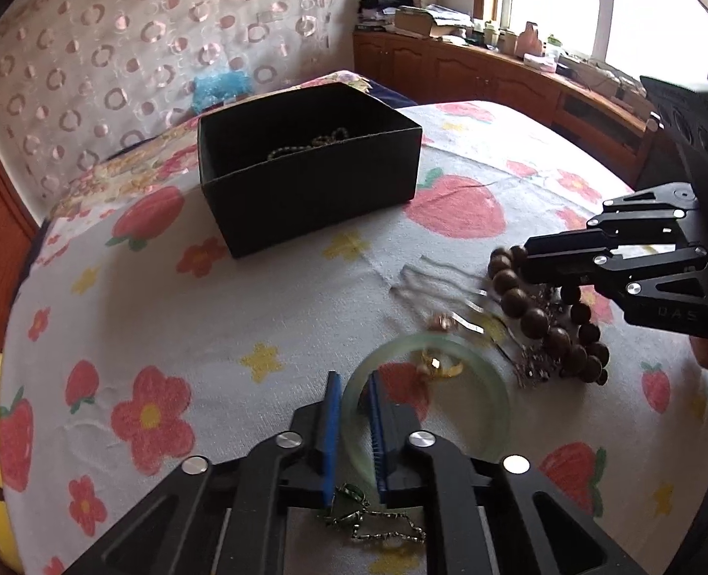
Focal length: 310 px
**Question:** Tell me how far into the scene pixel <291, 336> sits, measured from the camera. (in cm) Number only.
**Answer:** 14.3

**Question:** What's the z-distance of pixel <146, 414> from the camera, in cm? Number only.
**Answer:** 11.7

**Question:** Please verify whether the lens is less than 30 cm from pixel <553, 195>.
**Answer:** yes

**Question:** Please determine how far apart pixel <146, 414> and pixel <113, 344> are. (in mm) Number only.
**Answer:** 57

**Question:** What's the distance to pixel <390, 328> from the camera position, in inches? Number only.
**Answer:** 5.7

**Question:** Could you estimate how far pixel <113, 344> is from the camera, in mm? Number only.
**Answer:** 140

